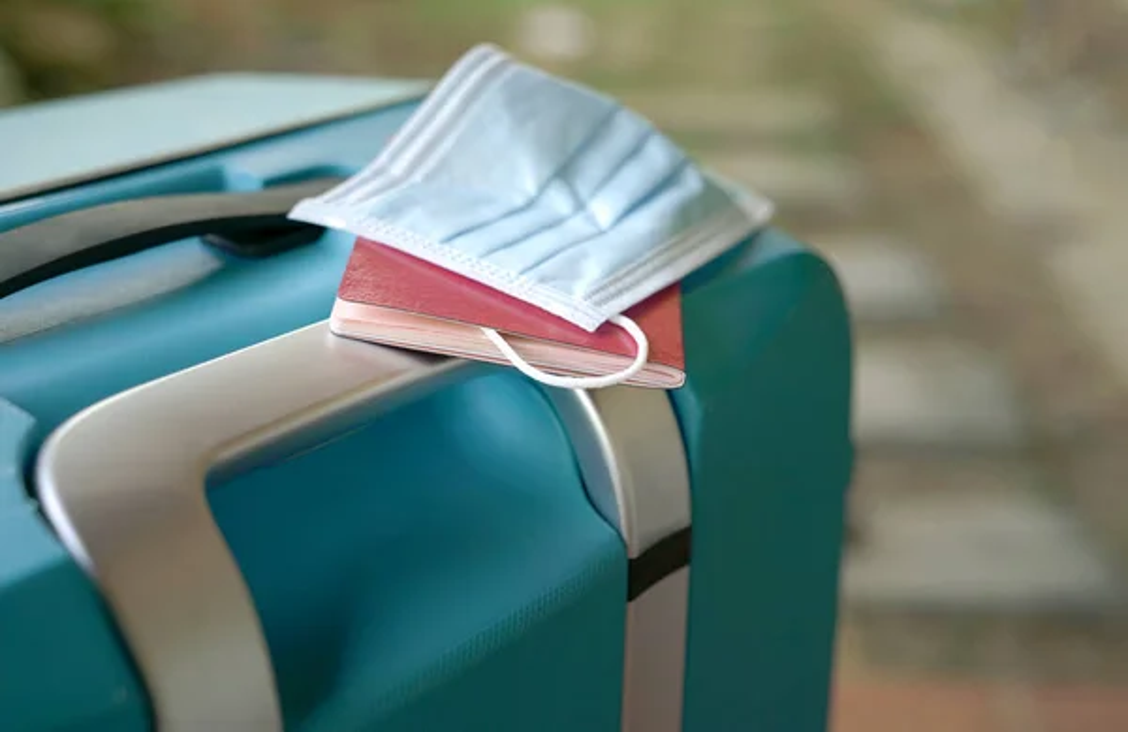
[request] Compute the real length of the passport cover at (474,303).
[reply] around 11.9 cm
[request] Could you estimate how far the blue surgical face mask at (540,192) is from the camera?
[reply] around 67.0 cm
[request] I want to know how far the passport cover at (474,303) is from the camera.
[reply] around 60.3 cm
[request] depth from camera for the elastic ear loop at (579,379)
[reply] around 58.6 cm
